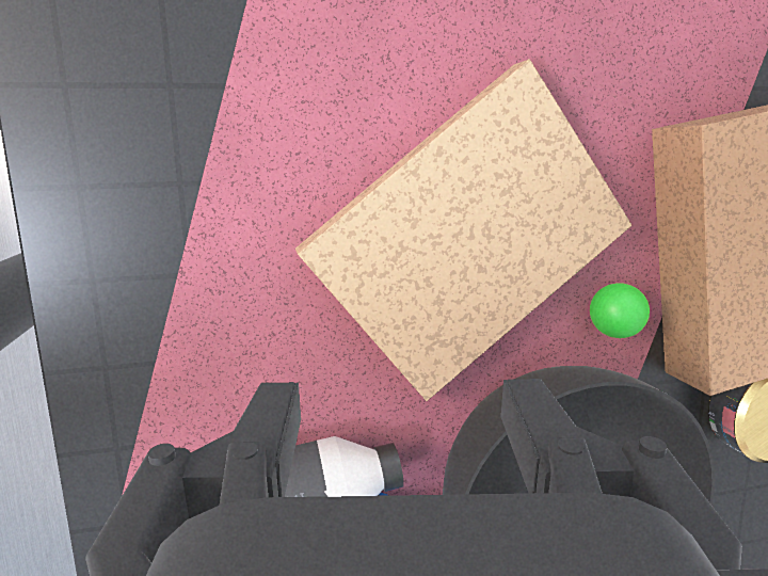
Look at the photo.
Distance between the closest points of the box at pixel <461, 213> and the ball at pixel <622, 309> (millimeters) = 28
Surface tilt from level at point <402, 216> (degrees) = 0
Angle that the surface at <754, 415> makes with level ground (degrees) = 0
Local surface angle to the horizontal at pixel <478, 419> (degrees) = 76
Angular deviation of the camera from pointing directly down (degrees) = 18
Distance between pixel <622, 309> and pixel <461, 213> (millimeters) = 134
